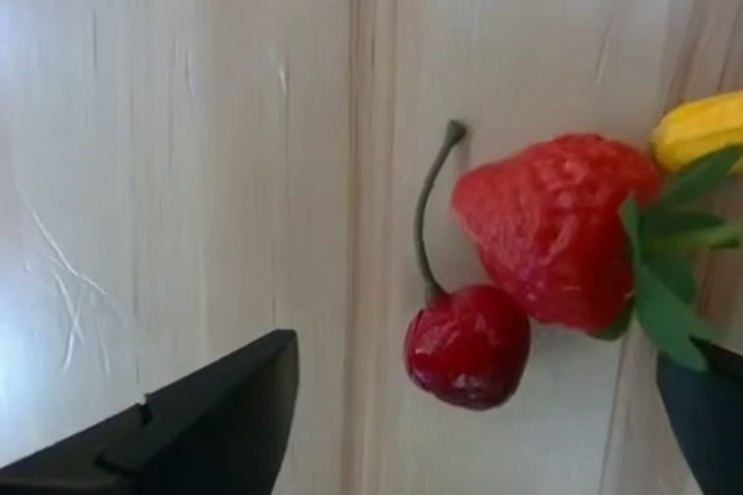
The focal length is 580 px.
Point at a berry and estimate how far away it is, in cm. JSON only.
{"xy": [537, 202], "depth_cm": 8.6}
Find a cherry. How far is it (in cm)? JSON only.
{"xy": [468, 332], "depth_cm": 9.9}
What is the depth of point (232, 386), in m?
0.080
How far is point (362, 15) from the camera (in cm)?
10.7
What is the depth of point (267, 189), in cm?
11.7
